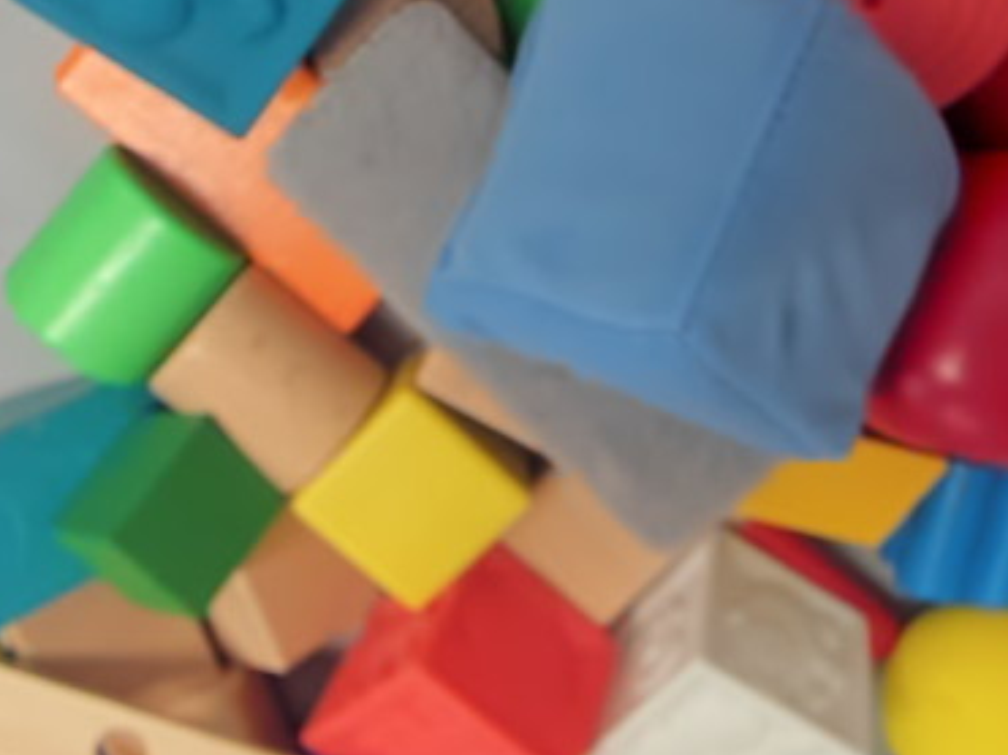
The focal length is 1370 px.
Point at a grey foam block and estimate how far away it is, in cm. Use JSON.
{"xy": [425, 156], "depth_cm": 28.8}
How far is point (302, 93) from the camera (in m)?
0.318
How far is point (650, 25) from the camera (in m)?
0.255
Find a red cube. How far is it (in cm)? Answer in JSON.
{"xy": [463, 688], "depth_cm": 34.4}
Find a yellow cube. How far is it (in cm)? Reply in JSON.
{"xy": [414, 487], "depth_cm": 34.7}
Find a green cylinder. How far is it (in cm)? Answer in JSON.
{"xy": [118, 267], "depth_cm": 32.6}
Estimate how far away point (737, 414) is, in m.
0.269
